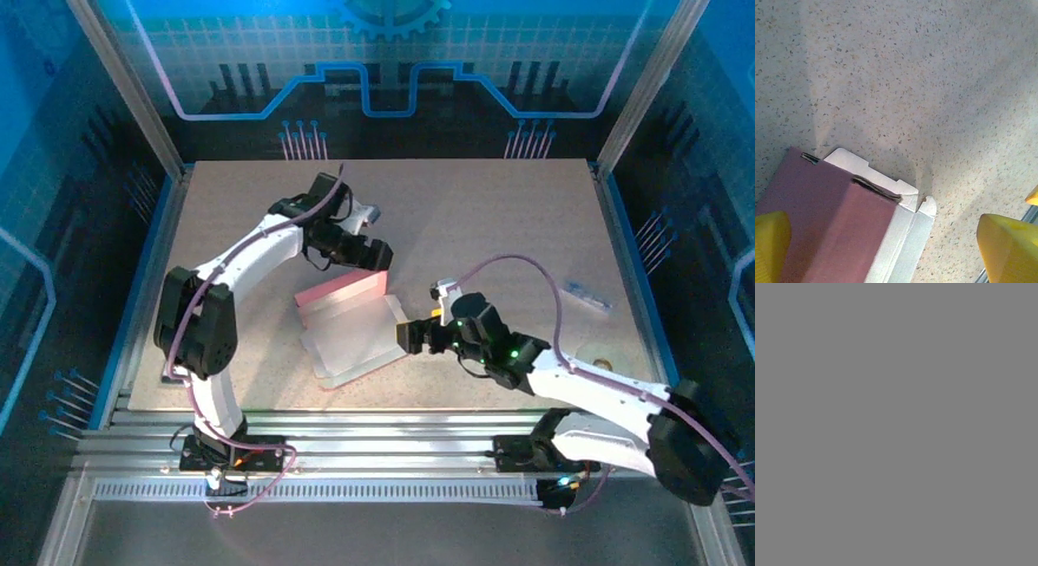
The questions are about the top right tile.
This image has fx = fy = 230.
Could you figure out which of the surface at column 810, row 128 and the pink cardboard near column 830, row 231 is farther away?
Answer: the surface at column 810, row 128
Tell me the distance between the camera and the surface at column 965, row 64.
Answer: around 30 cm
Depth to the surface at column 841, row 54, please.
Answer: around 22 cm
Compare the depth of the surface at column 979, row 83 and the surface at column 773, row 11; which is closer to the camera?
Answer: the surface at column 773, row 11
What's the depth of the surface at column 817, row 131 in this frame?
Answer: around 21 cm
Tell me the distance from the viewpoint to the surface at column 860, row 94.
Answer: around 23 cm
